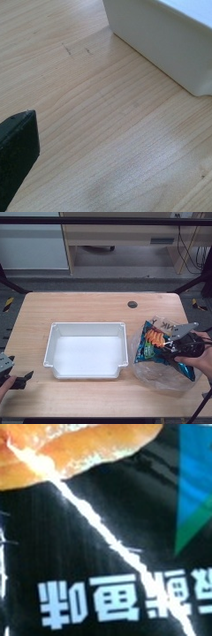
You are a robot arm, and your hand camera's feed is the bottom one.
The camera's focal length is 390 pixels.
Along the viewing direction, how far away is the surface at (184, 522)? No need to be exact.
The depth is 7 cm.
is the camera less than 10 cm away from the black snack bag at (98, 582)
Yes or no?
Yes
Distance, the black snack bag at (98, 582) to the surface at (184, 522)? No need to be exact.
Somewhere around 2 cm.
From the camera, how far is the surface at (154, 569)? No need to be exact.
That's 6 cm.
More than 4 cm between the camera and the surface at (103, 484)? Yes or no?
Yes
